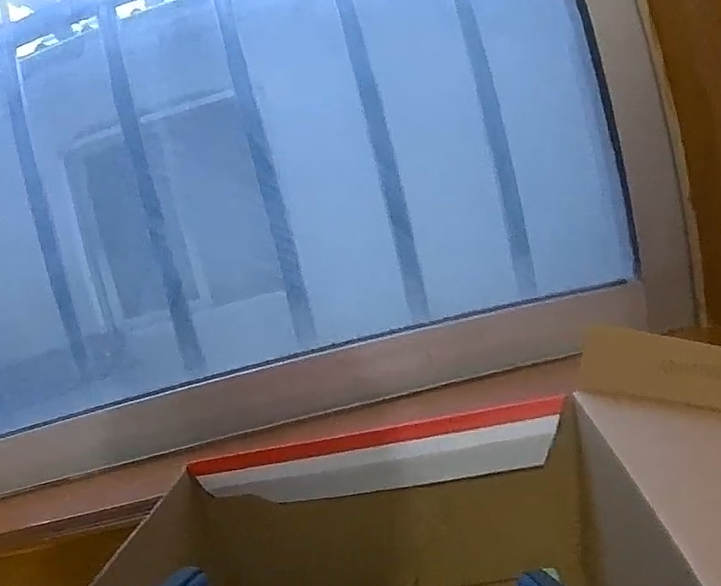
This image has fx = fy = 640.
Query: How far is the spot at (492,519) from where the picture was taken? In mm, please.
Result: 369 millimeters
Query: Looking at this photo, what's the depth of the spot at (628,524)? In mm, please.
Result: 248 millimeters
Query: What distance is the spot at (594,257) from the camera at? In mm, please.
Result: 529 millimeters
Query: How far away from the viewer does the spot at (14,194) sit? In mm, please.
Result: 506 millimeters
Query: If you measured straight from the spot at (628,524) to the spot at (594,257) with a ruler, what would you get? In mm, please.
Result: 320 millimeters
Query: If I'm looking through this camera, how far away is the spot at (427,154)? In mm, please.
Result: 522 millimeters
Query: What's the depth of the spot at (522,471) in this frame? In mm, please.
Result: 362 millimeters
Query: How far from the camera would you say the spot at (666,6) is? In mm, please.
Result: 457 millimeters
